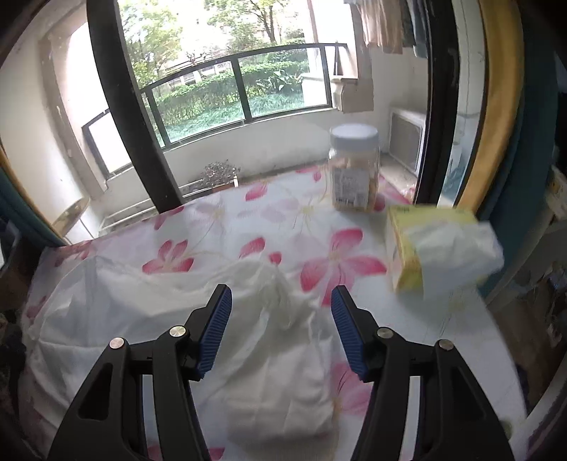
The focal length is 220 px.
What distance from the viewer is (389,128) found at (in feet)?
5.60

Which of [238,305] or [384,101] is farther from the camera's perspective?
[384,101]

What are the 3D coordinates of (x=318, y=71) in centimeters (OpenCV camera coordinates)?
(31.5, -141.2, 147.1)

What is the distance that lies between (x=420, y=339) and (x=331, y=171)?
225 mm

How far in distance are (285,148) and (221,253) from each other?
1.67 m

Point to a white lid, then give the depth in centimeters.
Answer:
[354,133], 23.6 centimeters

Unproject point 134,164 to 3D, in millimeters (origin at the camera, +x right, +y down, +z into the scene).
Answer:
(-334, -164, 396)

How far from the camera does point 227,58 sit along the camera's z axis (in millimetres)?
1246

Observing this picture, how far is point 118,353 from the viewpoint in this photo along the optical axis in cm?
5.5

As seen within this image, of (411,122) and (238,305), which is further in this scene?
(411,122)

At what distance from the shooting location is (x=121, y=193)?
162.3 cm

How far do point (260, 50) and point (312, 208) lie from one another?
1710 millimetres

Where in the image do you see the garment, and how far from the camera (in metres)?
(149, 312), 0.169 metres

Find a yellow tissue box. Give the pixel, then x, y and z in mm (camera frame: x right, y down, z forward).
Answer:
(436, 248), at (143, 11, 166)

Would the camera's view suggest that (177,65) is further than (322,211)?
Yes

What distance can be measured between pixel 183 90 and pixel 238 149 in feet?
2.35

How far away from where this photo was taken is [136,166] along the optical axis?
1.317ft

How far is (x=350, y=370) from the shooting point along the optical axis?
0.529 feet

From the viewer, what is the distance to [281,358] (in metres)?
0.18

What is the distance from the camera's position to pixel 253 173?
1871 mm
